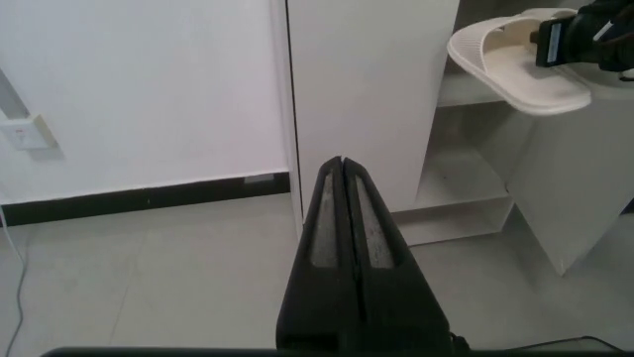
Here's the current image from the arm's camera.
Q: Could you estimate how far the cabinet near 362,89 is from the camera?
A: approximately 55.6 cm
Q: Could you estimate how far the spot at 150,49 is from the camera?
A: approximately 72.5 cm
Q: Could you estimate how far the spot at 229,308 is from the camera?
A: approximately 73.6 cm
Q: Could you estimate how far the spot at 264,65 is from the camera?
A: approximately 78.8 cm
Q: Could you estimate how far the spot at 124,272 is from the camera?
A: approximately 80.9 cm
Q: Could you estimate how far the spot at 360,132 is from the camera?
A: approximately 60.6 cm
